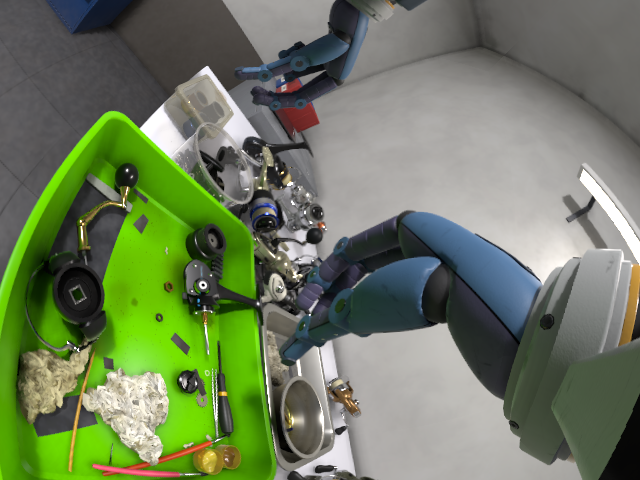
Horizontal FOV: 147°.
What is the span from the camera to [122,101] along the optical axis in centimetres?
97.8

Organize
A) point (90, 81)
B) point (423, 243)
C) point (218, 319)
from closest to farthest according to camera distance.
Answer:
point (423, 243)
point (218, 319)
point (90, 81)

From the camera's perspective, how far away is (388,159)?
3.358ft

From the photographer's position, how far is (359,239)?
0.519 feet

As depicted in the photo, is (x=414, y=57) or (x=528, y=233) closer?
(x=528, y=233)

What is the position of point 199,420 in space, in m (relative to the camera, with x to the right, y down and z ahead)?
(-0.132, 0.198, 0.201)

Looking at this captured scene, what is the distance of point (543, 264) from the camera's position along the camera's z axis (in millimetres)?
528

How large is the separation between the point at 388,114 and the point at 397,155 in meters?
0.382

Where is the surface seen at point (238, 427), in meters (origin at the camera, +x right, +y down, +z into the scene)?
(-0.096, 0.222, 0.226)

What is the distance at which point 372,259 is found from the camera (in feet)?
0.581

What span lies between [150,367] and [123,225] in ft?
0.498

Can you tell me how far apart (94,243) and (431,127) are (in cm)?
126.1

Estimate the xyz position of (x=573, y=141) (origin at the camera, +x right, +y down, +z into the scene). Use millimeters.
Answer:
(1135, -441, 633)

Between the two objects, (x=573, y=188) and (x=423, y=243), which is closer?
(x=423, y=243)

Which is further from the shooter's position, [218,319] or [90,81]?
[90,81]

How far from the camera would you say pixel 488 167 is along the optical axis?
0.783 meters

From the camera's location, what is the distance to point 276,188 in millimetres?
689

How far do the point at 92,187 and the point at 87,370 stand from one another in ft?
0.587

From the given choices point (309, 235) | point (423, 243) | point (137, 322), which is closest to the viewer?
point (423, 243)

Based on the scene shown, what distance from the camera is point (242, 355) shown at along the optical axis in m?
0.278

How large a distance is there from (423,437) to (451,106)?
55.65 inches

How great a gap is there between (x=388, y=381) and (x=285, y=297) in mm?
395

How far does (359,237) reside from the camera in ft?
0.520
